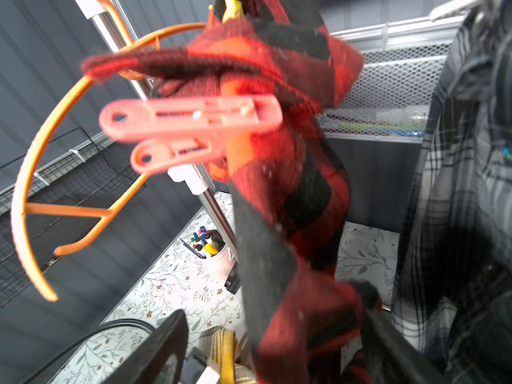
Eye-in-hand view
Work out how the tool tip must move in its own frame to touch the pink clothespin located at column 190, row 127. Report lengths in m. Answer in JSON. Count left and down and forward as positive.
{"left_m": 0.029, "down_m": -0.074, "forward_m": 0.012}
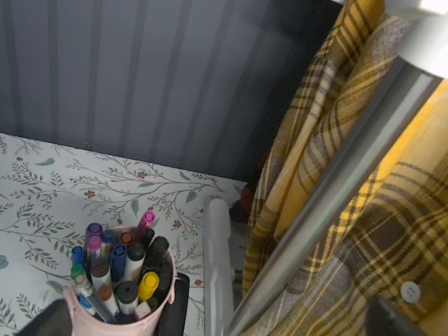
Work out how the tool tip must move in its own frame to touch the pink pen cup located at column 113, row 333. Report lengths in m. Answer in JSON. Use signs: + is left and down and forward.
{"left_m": 0.087, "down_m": 0.160, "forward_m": 0.094}
